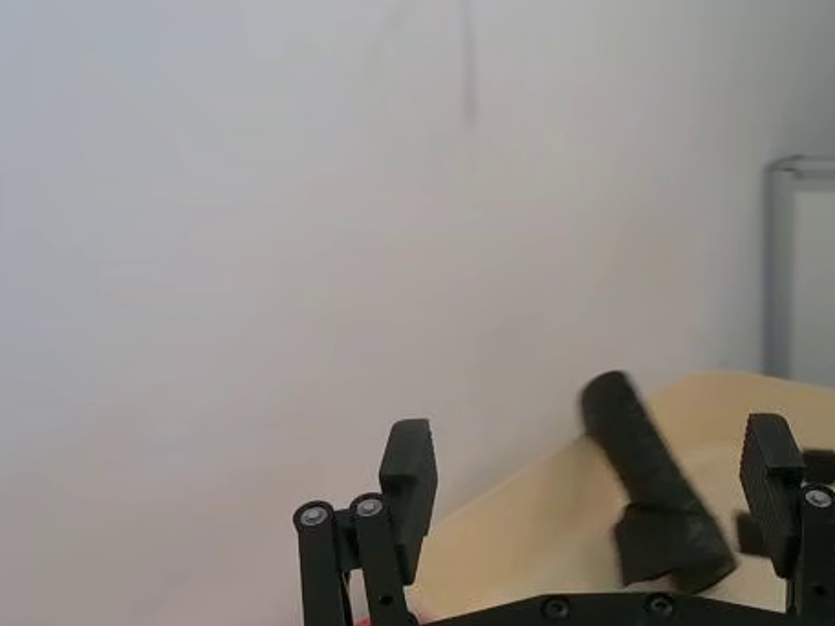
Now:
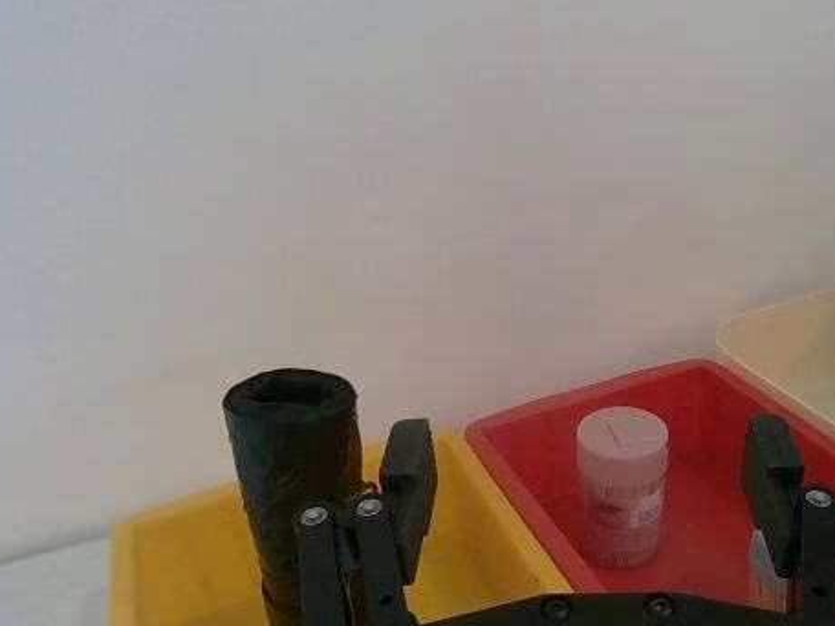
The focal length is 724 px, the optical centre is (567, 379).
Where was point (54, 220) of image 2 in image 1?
out of view
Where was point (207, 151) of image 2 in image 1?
out of view
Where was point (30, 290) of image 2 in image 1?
out of view
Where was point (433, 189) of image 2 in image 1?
out of view
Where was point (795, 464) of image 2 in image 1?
on the gripper
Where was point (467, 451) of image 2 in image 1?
out of view
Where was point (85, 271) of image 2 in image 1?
out of view
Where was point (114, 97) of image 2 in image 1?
out of view
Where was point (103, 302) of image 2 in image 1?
out of view
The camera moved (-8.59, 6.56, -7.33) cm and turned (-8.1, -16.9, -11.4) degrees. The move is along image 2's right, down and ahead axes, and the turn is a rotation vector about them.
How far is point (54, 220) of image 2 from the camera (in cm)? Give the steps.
Same point in image 1: out of view, so can't triangulate
Depth ≈ 35.6 cm
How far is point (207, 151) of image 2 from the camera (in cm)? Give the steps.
Same point in image 1: out of view, so can't triangulate
Depth ≈ 37.7 cm
